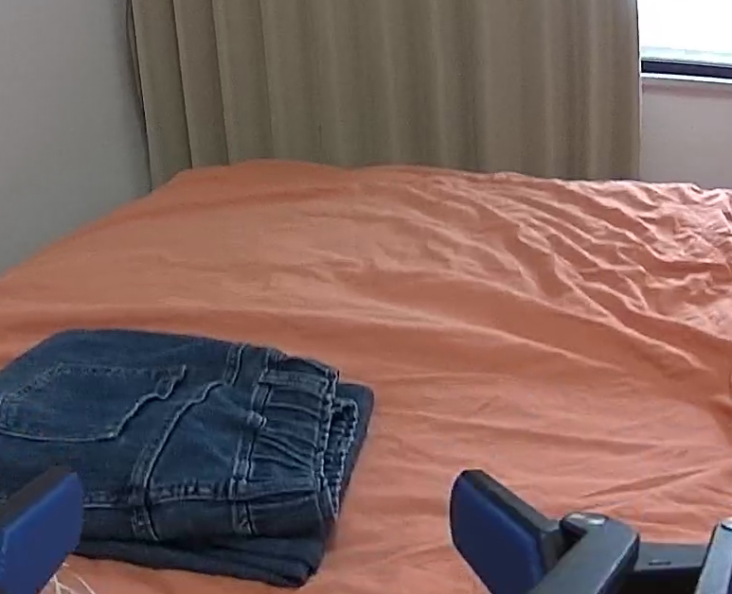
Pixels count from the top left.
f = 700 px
(1) I'd like to know the distance between the point at <54, 26> and the point at <19, 340>. (Unit: millimeters) Reply in plain English.
Solution: Somewhere around 1266 mm.
(2) What is the distance between the camera and the point at <633, 98>? (Unit: millimeters) Reply in plain English.
Solution: Estimated at 1666 mm.
(3) Work out how far the point at <515, 253> is from the point at <116, 369>. (Unit: millimeters) Reply in plain English.
Solution: I get 537 mm.
(4) At what distance from the camera does the point at <54, 26> appear? (Unit: millimeters) Reply in plain English.
Solution: Approximately 1590 mm.
